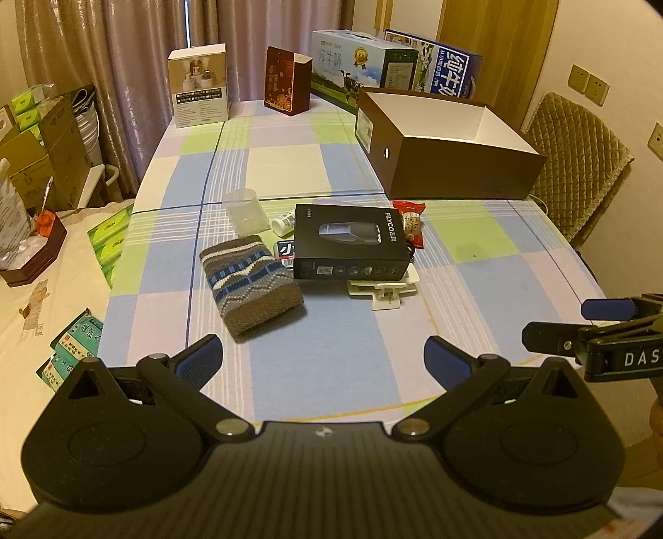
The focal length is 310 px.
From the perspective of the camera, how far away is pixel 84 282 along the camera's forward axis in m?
0.66

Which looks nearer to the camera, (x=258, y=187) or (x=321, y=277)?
(x=321, y=277)

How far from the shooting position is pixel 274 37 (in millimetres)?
1215

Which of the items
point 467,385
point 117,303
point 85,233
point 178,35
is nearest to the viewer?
point 467,385

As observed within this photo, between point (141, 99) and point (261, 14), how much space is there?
766 millimetres

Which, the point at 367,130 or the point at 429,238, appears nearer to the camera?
the point at 429,238

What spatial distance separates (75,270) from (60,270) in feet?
0.23

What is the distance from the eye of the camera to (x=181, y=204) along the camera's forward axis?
1.550 feet

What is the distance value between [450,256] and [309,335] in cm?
24.5

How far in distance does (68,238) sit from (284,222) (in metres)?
0.85

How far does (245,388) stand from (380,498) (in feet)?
0.92

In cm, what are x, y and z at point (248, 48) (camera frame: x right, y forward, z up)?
(-37.9, 125.8, 108.7)

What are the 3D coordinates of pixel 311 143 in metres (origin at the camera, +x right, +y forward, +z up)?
(-0.026, 0.623, 0.256)

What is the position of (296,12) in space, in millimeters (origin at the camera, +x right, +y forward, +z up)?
(-134, 1168, 1256)

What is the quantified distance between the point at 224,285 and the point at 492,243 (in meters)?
0.42

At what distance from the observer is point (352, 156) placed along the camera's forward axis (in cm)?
59.8

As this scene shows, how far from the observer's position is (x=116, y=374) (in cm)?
8.0

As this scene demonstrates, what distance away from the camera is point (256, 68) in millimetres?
1350

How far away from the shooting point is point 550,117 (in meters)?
0.79

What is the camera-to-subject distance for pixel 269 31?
118.7 centimetres

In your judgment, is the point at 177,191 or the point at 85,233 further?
the point at 85,233

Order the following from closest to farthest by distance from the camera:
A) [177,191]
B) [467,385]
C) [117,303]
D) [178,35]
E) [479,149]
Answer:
[467,385]
[117,303]
[479,149]
[177,191]
[178,35]

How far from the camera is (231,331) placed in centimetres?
31.2
